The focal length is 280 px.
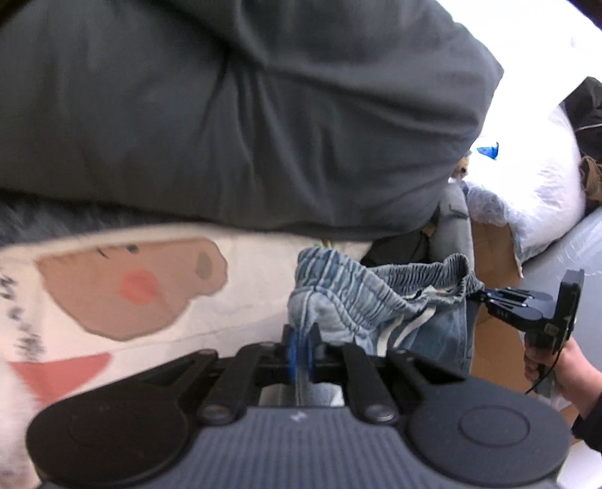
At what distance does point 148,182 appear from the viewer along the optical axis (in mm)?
217

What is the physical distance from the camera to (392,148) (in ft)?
1.08

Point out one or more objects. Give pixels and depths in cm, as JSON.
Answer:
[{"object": "cartoon-print sheet", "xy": [113, 293], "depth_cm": 20.7}, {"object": "big grey cushion", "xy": [241, 113], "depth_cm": 22.5}]

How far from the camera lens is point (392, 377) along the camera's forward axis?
8.0 centimetres

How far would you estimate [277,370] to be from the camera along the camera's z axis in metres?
0.09

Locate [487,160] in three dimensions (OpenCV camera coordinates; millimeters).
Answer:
(483, -250, 542)

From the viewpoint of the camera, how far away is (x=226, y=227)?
34.8 cm

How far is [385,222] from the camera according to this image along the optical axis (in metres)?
0.43

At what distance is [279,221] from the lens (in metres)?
0.37

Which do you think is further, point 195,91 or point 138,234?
point 138,234

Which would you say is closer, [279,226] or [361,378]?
[361,378]

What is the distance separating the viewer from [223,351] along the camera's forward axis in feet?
0.85

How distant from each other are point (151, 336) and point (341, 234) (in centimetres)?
32.4

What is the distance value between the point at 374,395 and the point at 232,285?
10.46 inches

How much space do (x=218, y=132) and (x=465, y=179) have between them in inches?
24.43

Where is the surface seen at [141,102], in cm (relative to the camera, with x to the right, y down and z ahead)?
(-12.1, -11.9, 15.9)

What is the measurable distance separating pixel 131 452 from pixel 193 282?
0.826 ft
